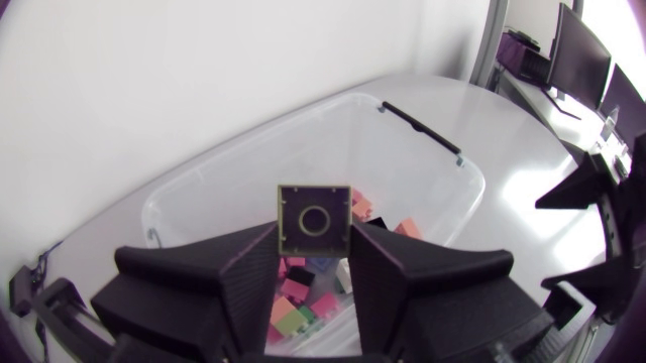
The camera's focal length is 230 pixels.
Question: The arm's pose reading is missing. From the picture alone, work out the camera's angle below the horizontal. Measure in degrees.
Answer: 52

